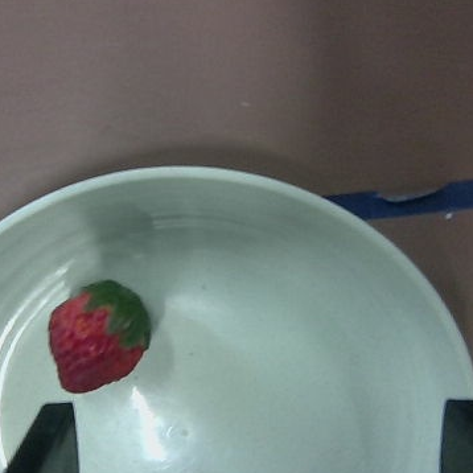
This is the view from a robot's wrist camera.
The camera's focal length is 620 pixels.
Q: Which way to the strawberry at pixel x=99, y=328 from the tool tip, left or right?
A: left
Q: how far is the hand from the plate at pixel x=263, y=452 at the finger tips
Report lengths in cm. A rough figure will do.
A: about 7 centimeters
Q: How far should the end effector advance along its axis to be level with the strawberry at pixel x=99, y=328, in cm? A rough figure will do.
A: about 3 centimeters
